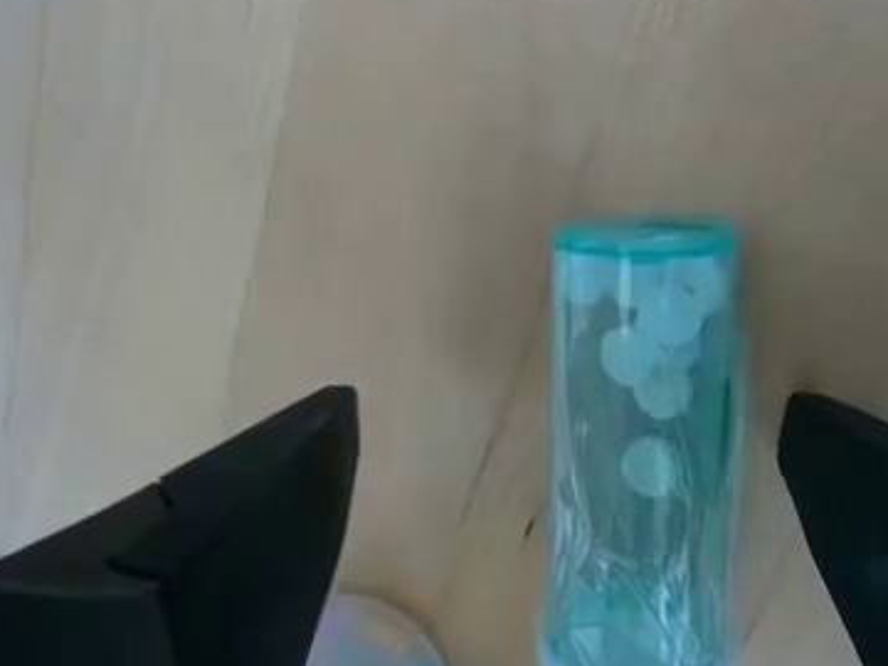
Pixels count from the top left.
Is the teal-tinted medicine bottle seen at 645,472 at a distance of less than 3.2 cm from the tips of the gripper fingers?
Yes.
